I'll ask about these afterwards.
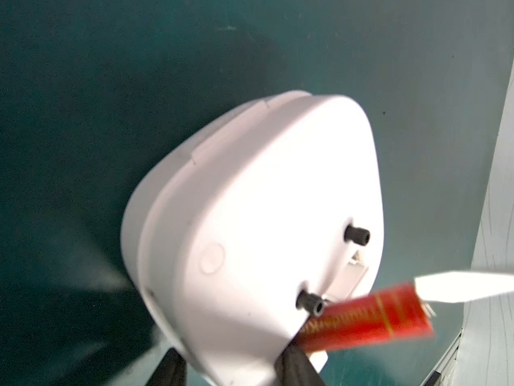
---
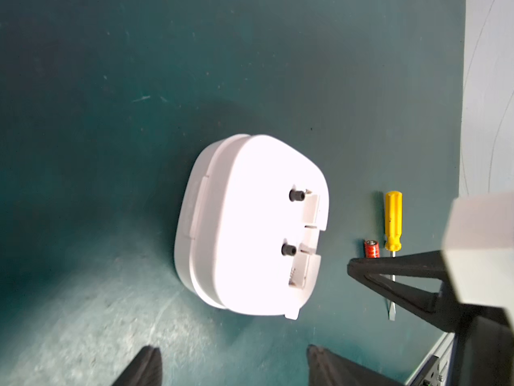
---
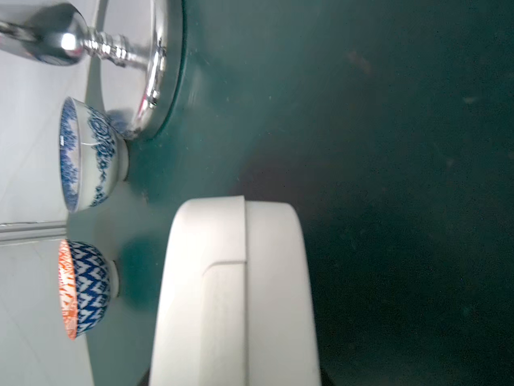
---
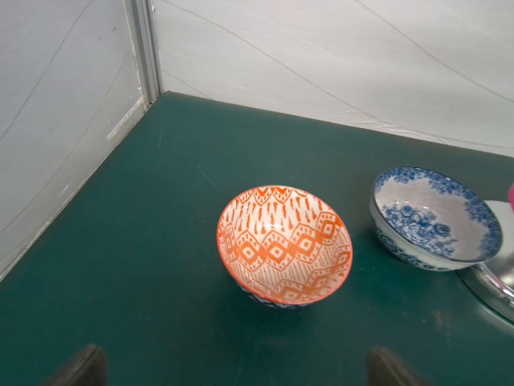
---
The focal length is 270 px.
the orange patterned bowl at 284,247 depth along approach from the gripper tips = 159 millimeters
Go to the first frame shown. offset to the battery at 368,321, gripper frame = 43 millimeters to the right, then 17 millimeters up, then 2 millimeters forward
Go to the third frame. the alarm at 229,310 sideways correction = 2 millimeters to the left
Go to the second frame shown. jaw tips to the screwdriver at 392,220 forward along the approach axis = 203 millimeters
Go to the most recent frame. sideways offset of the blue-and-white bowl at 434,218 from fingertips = 214 millimeters to the right
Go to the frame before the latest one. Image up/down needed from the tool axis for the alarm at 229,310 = Up
